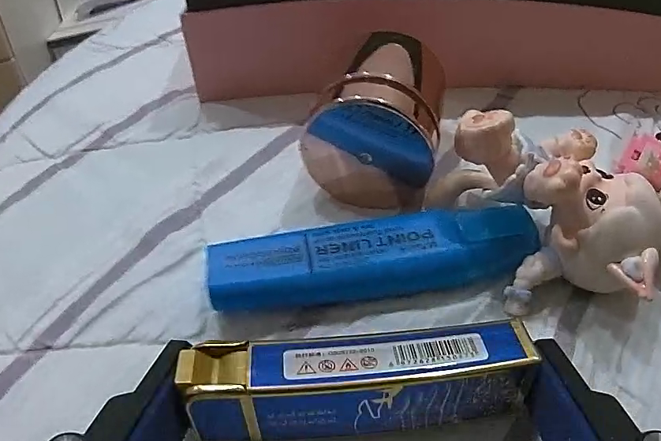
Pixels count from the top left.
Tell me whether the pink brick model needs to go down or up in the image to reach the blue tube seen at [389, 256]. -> down
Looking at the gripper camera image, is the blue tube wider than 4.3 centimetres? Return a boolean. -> false
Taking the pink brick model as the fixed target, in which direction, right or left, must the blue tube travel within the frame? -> right
